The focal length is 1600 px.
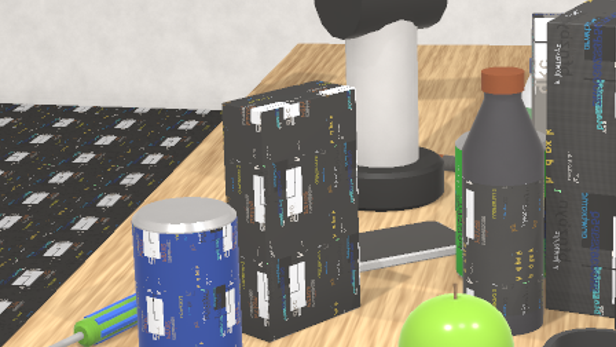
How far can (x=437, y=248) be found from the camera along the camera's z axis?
128.3cm

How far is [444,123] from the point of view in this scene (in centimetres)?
171.1

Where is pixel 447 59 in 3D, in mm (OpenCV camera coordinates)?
(177, -144, 2027)

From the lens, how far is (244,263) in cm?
112.3

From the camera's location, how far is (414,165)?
4.662ft

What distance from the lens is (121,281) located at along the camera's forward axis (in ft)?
4.123

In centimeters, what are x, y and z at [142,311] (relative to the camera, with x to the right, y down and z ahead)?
(-10.4, 8.7, 101.5)

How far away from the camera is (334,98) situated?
3.691ft

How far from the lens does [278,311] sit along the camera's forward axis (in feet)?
3.683

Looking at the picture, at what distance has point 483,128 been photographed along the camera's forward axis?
1.093 metres

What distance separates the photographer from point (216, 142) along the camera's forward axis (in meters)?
1.662

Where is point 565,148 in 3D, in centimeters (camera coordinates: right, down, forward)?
(18.2, -1.8, 112.6)

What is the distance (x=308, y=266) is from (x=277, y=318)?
0.044m

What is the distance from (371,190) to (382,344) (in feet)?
1.013

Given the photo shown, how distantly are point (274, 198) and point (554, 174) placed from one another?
203 mm
